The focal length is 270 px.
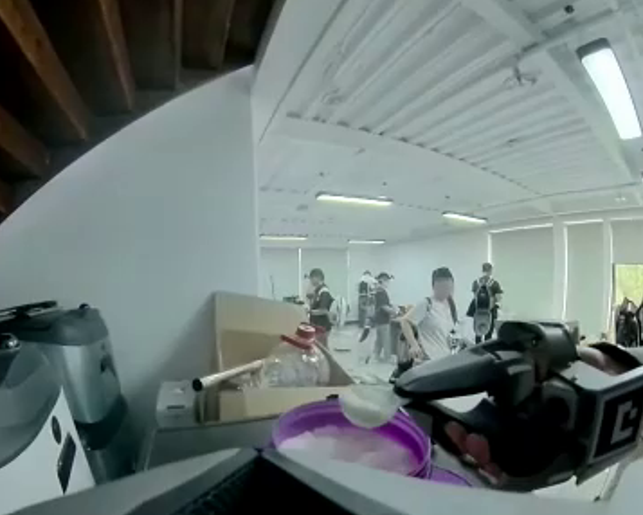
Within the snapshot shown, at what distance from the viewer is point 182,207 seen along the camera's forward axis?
1317 mm

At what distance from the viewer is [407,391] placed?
19.1 cm

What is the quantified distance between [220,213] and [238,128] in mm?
527

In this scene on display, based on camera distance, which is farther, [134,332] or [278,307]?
[278,307]

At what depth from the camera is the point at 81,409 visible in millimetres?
585

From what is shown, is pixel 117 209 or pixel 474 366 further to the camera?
pixel 117 209

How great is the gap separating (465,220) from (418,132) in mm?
3135

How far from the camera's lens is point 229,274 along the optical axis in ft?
4.712

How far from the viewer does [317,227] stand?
18.111 ft

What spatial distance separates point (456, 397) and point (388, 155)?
3.171 metres

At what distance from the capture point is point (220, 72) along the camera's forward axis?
1388 mm

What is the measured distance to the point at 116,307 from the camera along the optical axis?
3.594 feet

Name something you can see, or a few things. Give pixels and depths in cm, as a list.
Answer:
- tub (353, 440): 28.3 cm

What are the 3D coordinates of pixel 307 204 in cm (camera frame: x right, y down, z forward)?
(-21.3, -84.0, 438.4)

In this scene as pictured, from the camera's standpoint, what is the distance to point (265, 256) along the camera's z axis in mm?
5598

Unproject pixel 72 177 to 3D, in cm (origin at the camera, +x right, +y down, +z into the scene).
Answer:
(-119.3, -47.6, 101.9)

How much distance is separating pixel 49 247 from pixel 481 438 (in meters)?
1.640
